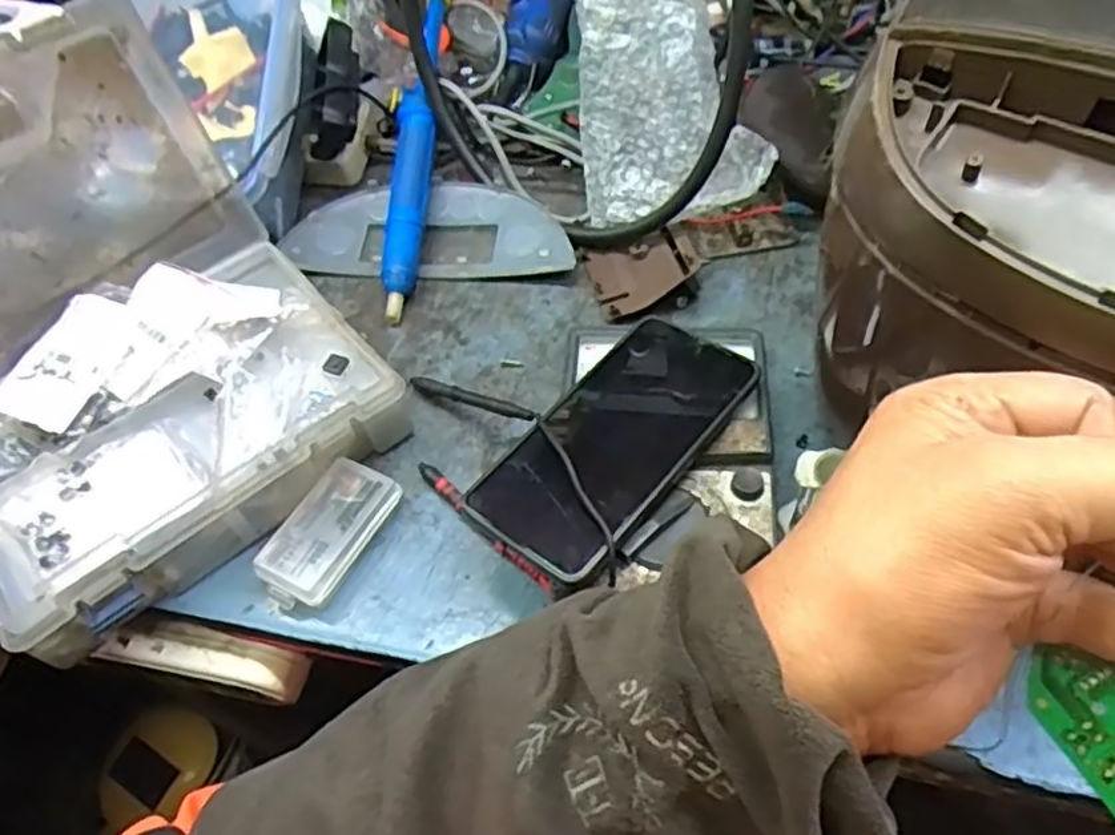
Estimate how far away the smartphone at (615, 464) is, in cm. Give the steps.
Edges: (702, 338), (516, 550)
Real size parallel to the image plane: about 14.3 cm
Size in the image = sqrt((702 - 516)^2 + (550 - 338)^2) = 282 px
Focal length: about 800 px
Depth = focal length * real size / size in the image = 800 * 14.3 / 282 = 40.6 cm
